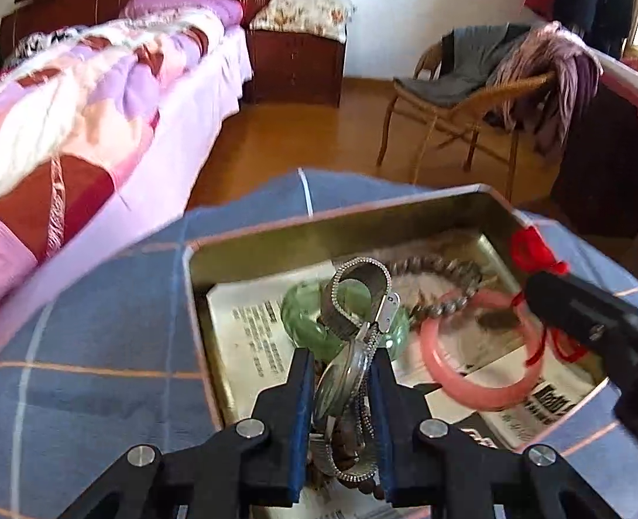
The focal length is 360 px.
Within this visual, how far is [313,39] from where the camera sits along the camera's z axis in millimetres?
1649

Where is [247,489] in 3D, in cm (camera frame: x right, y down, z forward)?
(-1.6, 4.8, 6.4)

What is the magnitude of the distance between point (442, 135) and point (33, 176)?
129.7 centimetres

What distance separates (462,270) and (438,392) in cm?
8.5

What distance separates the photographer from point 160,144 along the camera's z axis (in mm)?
772

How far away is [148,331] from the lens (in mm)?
186

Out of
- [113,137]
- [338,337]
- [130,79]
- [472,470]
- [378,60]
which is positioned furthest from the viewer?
[378,60]

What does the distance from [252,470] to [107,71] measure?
2.703 feet

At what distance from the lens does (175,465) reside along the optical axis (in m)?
0.069

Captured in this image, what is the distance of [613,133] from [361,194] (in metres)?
1.376

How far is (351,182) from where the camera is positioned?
0.965ft

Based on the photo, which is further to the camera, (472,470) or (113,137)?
(113,137)

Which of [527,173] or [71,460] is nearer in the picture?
[71,460]

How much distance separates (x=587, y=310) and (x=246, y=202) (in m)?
0.233

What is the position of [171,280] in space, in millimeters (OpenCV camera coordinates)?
(-92, 13, 210)

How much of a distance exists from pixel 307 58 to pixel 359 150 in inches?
26.00

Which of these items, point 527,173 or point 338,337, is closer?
point 338,337

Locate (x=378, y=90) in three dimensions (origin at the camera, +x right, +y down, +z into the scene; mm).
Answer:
(386, -1122, 2183)

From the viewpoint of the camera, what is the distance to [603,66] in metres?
0.892

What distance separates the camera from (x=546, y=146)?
87.2cm

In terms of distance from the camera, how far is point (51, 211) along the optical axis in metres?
0.387

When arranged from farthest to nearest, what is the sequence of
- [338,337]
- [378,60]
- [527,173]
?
[378,60] > [527,173] > [338,337]

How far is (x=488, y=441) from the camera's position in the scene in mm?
150
